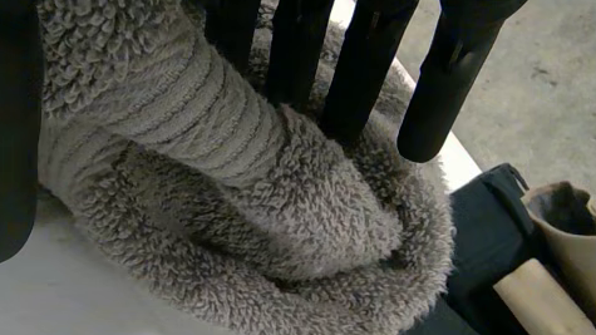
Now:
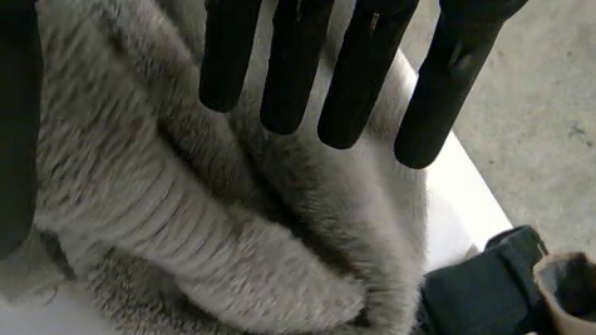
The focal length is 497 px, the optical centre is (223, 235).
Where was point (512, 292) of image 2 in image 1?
[506, 220]
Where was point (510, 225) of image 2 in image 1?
[484, 170]
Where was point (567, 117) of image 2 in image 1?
[529, 58]
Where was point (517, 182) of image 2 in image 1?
[485, 131]
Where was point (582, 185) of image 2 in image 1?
[550, 126]
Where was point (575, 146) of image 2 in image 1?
[539, 87]
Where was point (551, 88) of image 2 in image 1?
[511, 29]
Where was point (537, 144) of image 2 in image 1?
[502, 89]
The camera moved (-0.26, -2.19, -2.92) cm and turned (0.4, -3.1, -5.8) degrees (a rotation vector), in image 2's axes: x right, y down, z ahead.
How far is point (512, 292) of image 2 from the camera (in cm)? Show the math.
Match in image 1: (506, 220)
Lens distortion: small
Corrected for the turn = (506, 220) rotated by (-0.4, 3.1, 5.8) degrees = (543, 254)
Parallax in y = 254 - 292 = -38 px
Pixels from centre = 254 - 235 = 19 px
Depth = (focal length × move down - pixels from centre × move ahead) / parallax = (497 × (-2.19) - 19 × (-2.92)) / (-38) = (-1088.43 - (-55.48)) / (-38) = -1032.95 / (-38) = 27.2 cm
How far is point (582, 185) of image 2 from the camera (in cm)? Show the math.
Match in image 1: (550, 126)
Lens distortion: small
Corrected for the turn = (550, 126) rotated by (-0.4, 3.1, 5.8) degrees = (599, 162)
Parallax in y = 162 - 185 = -23 px
Pixels from centre = 162 - 235 = -73 px
Depth = (focal length × move down - pixels from centre × move ahead) / parallax = (497 × (-2.19) - (-73) × (-2.92)) / (-23) = (-1088.43 - 213.16) / (-23) = -1301.59 / (-23) = 56.6 cm
